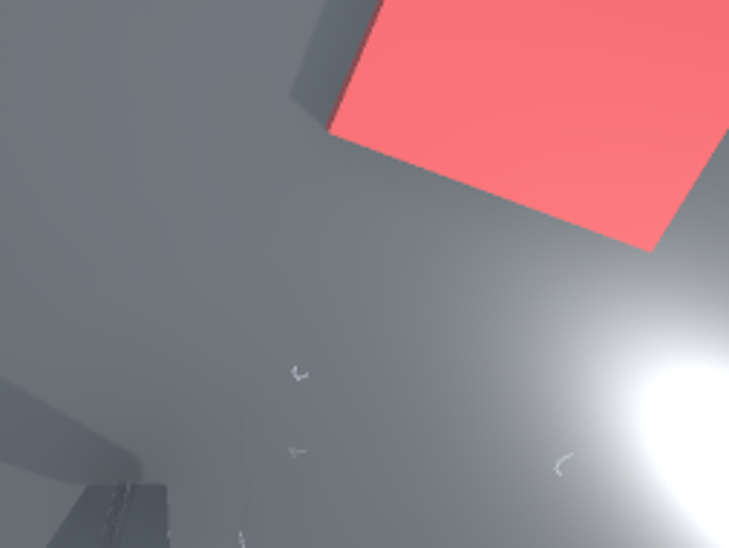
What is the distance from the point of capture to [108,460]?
0.138m

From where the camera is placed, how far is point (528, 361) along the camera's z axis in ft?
0.488

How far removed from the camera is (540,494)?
6.54 inches

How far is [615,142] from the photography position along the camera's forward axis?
0.125 meters

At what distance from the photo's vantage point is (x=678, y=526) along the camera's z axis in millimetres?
179

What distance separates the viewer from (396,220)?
0.128 m

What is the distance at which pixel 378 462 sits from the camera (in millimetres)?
153

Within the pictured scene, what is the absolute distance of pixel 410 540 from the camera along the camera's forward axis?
6.49 inches
